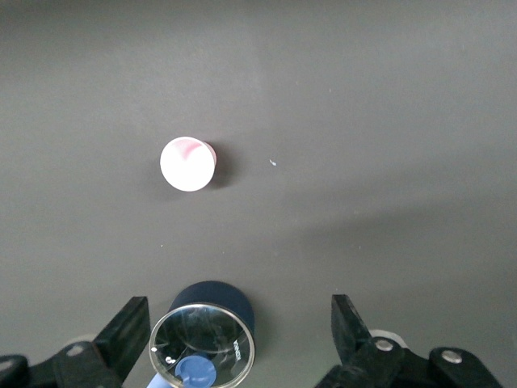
Question: How wide does the hand have to open to take the cup near (187, 159)?
Answer: 8.0 cm

Question: At what distance from the camera does the cup near (187, 159) appear?
Answer: 46.2 cm

